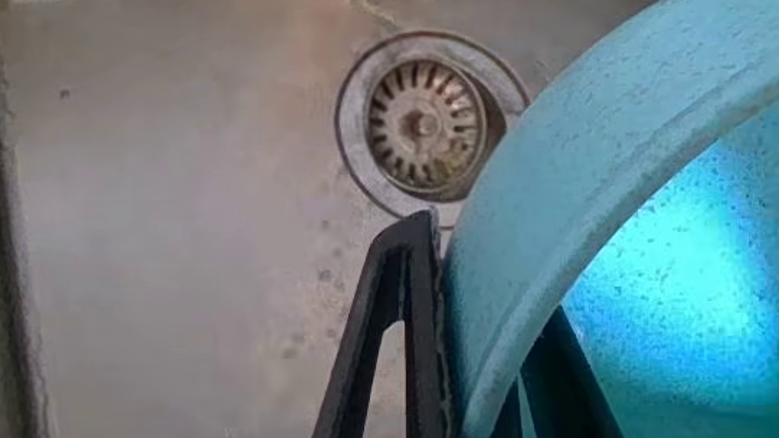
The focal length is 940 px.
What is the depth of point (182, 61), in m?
0.470
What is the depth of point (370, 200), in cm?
49.9
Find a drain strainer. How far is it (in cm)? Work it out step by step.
Pixel: (429, 103)
Opposite edges: (371, 196), (466, 42)
Size in pixels = sqrt((466 - 371)^2 + (196 - 42)^2) = 181 px
True size: about 9.9 cm
Distance from the camera = focal length * true size / size in pixels = 940 * 9.9 / 181 = 51.4 cm
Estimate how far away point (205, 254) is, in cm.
47.3
